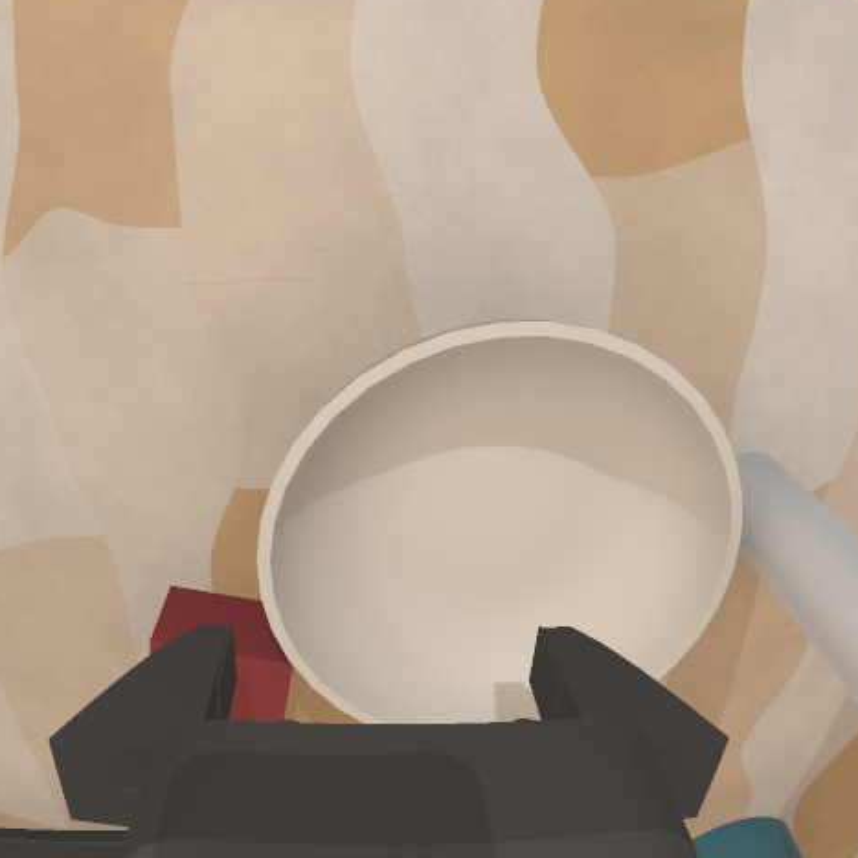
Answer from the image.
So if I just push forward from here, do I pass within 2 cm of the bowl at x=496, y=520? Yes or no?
No

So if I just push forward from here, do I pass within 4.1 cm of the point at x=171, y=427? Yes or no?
No

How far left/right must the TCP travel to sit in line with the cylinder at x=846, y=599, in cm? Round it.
Right by 9 cm

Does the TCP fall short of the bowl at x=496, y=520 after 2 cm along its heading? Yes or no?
Yes

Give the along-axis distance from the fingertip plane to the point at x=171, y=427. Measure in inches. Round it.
~2 in

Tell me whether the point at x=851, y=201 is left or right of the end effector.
Right

